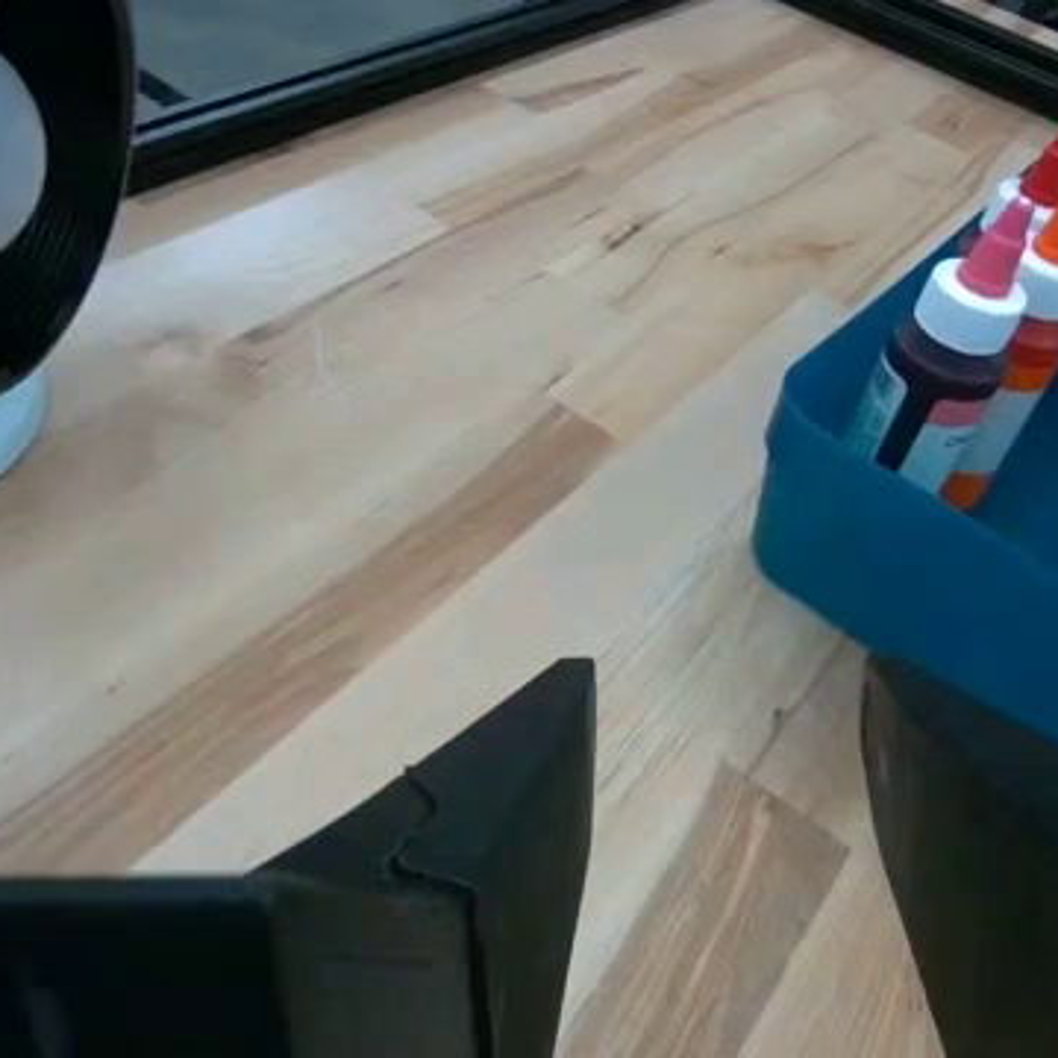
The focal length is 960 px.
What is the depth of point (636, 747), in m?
0.26
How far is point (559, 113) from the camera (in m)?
0.50
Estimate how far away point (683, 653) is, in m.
0.28
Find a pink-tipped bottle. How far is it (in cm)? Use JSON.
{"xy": [933, 383], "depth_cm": 26.6}
